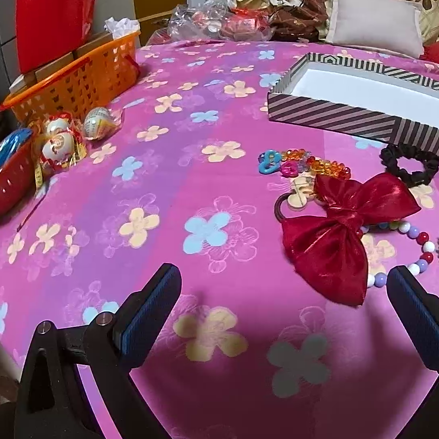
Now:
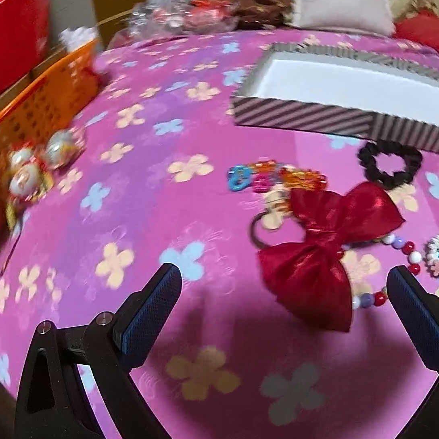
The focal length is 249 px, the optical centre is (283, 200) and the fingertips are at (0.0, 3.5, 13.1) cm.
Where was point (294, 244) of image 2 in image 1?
[315, 218]
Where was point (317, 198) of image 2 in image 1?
[340, 184]
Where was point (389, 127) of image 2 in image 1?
[411, 132]
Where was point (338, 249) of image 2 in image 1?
[357, 230]
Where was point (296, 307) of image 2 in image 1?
[312, 277]
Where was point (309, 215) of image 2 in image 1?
[331, 197]
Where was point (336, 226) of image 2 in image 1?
[356, 207]
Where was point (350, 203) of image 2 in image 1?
[371, 190]
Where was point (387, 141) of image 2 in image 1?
[408, 145]
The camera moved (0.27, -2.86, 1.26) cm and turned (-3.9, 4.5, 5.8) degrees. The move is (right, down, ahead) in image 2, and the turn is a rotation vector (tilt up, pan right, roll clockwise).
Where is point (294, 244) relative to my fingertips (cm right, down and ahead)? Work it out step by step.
In image 1: (315, 218)
Lens distortion: small
Without the rotation = (315, 218) rotated by (3.9, -4.5, -5.8) degrees = (296, 199)
Shift in y = 199 − 244 = -45 px
Pixels from centre = 199 − 200 = -1 px
Depth = (focal length × move down − pixels from centre × move ahead) ÷ shift = (249 × (-2.86) − (-1) × 1.26) ÷ (-45) = (-712.14 − (-1.26)) ÷ (-45) = -710.88 ÷ (-45) = 15.8 cm
Right of the camera = (x − centre x) × depth ÷ focal length = (294 − 283) × 15.8 ÷ 249 = 0.7 cm
Down from the camera = (y − centre y) × depth ÷ focal length = (244 − 200) × 15.8 ÷ 249 = 2.8 cm
From the fingertips = (right, down, depth) − fingertips = (0.7, 2.8, 15.8) − (0.0, 3.5, 13.1) = (0.7, -0.7, 2.7) cm
Between the fingers? no
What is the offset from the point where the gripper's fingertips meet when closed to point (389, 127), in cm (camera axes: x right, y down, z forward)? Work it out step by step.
In image 1: (411, 132)
Lens distortion: too large to triangulate
Estimated depth ≈ 23.3 cm
Right of the camera ≈ 11.0 cm
Down from the camera ≈ -7.6 cm
From the fingertips = (right, down, depth) − fingertips = (11.0, -7.6, 23.3) − (0.0, 3.5, 13.1) = (11.0, -11.1, 10.2) cm
Between the fingers? no
